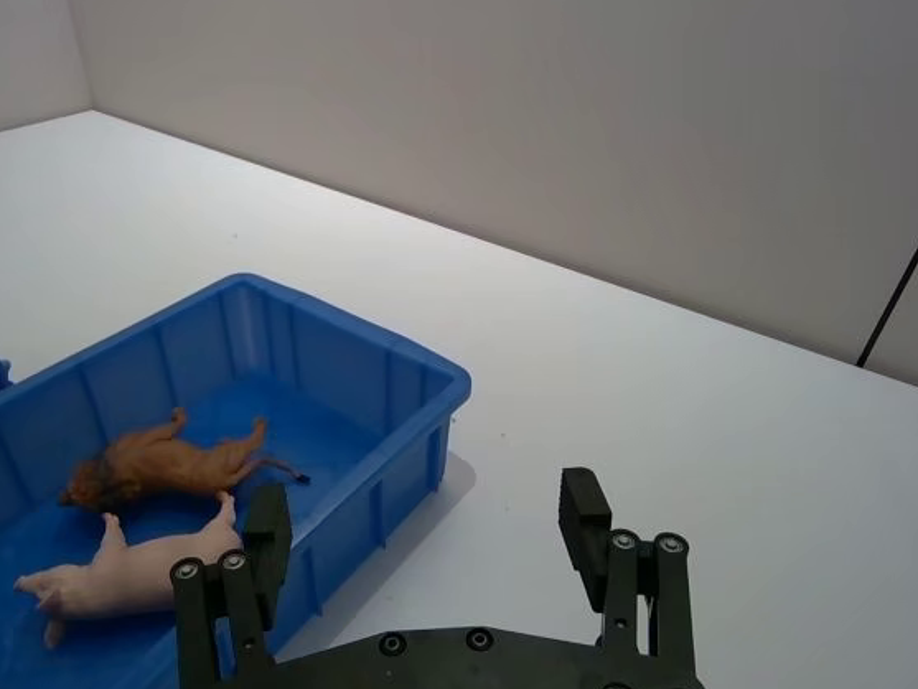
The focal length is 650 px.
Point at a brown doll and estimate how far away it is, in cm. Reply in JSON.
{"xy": [170, 464], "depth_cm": 33.1}
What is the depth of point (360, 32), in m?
0.60
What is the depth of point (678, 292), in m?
0.53
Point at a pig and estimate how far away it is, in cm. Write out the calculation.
Position in the image: (127, 572)
Edges: (115, 515), (145, 612)
Apparent span = sqrt((145 - 115)**2 + (612 - 515)**2) = 102 px
True span ~ 4.7 cm
Distance from the camera = focal length * true span / apparent span = 650 * 4.7 / 102 = 30.0 cm
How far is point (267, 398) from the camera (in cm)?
41.9
